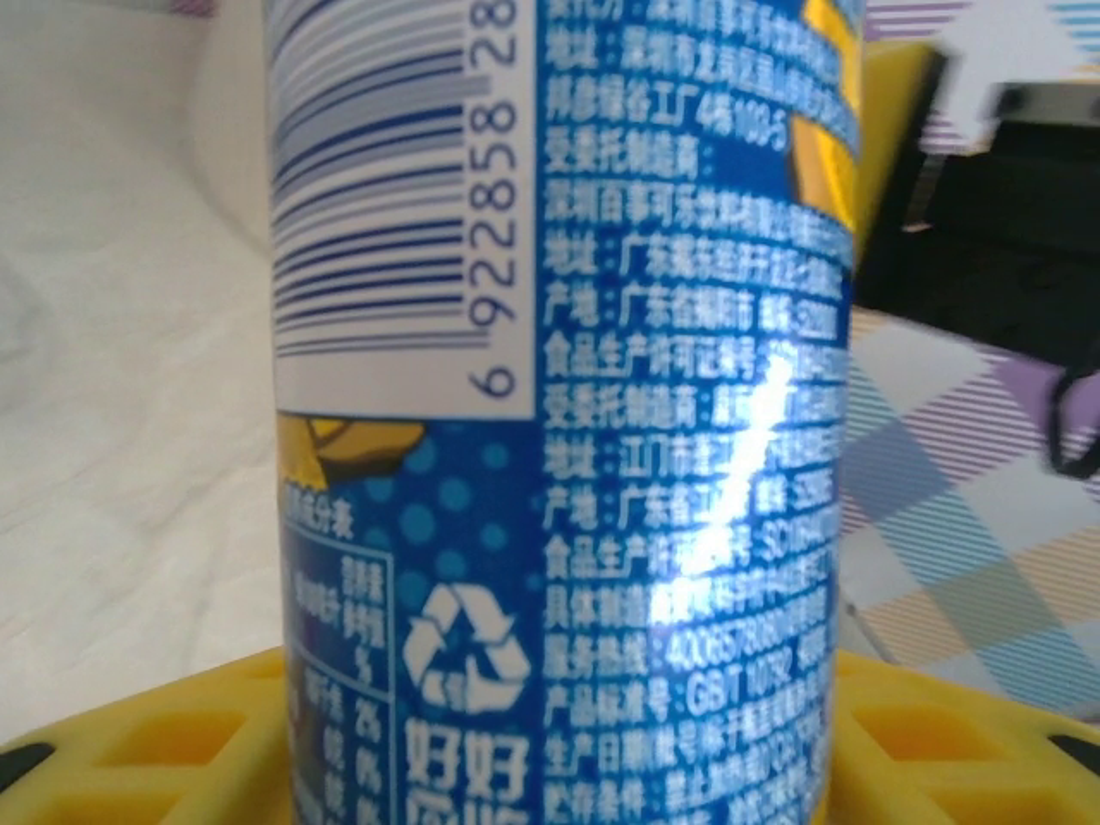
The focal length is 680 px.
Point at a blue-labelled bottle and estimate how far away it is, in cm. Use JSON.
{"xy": [562, 215], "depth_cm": 5.0}
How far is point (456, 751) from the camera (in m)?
0.05
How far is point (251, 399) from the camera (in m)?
0.38
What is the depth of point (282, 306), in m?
0.06
